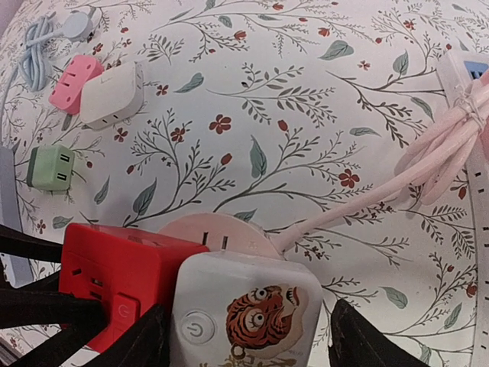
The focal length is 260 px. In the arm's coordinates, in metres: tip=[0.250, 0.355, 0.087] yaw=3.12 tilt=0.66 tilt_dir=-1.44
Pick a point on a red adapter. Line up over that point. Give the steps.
Red adapter: at (124, 267)
Where the gripper would land: (248, 316)
Offset right in the image ≈ -0.049 m
Offset up in the image ≈ 0.019 m
Image right, in the arm's axes = (cos(yaw), sin(yaw)) = (cos(3.12), sin(3.12)) = (-1.000, 0.022)
Image up, in the arm's axes = (-sin(yaw), cos(yaw)) = (-0.022, -1.000)
Move = offset right × image right + offset up × image up = -0.049 × (-1.000, 0.022) + 0.019 × (-0.022, -1.000) = (0.049, -0.020) m
Target = tip + move = (0.250, 0.355) + (0.049, -0.020) = (0.299, 0.335) m
Length of the move = √(0.049² + (-0.020)²) = 0.053 m
Lined up before the move (within 0.02 m)? 0.053 ≥ 0.02, so no
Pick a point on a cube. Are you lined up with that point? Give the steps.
Cube: at (51, 162)
Where the gripper would land: (248, 316)
Offset right in the image ≈ -0.184 m
Offset up in the image ≈ 0.094 m
Image right, in the arm's axes = (cos(yaw), sin(yaw)) = (cos(3.12), sin(3.12)) = (-1.000, 0.022)
Image up, in the arm's axes = (-sin(yaw), cos(yaw)) = (-0.022, -1.000)
Move = offset right × image right + offset up × image up = -0.184 × (-1.000, 0.022) + 0.094 × (-0.022, -1.000) = (0.182, -0.098) m
Target = tip + move = (0.250, 0.355) + (0.182, -0.098) = (0.432, 0.257) m
Length of the move = √(0.182² + (-0.098)²) = 0.207 m
Lined up (within 0.02 m)? 0.207 ≥ 0.02, so no
